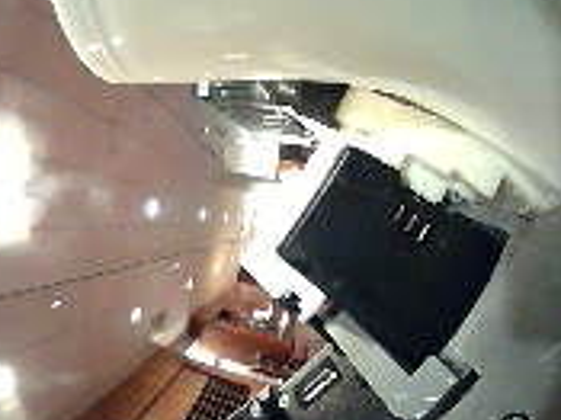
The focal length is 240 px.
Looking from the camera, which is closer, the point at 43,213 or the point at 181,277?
the point at 43,213

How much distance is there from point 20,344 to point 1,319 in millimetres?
400

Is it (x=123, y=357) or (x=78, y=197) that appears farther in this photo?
(x=123, y=357)

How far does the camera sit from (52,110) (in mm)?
1455

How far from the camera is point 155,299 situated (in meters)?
3.653

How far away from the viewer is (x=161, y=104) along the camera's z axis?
3126 mm

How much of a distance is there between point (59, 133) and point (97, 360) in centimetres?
304.6

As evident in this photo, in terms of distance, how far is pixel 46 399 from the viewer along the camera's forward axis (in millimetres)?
1423

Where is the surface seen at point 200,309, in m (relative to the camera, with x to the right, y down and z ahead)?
(-1.954, 2.585, 5.757)

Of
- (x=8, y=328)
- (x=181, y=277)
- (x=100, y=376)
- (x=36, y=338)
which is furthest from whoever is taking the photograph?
(x=181, y=277)

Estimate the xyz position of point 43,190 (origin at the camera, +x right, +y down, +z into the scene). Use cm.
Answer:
(-206.3, -21.4, 149.3)

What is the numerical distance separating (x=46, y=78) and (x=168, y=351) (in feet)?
17.051

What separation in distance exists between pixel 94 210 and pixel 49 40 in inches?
72.93

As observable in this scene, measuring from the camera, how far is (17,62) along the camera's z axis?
994mm

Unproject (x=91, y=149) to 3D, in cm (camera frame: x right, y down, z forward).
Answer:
(-191.1, -68.8, 199.9)

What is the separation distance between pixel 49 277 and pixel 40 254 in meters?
0.284

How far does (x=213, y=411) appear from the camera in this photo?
3.152 m

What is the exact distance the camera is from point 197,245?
4.961 m

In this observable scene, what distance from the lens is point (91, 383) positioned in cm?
219.9

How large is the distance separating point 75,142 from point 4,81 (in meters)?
0.931

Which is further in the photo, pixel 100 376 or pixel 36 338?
pixel 100 376

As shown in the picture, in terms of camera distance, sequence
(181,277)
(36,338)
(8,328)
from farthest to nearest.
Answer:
(181,277) → (36,338) → (8,328)

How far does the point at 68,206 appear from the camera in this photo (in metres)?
1.811
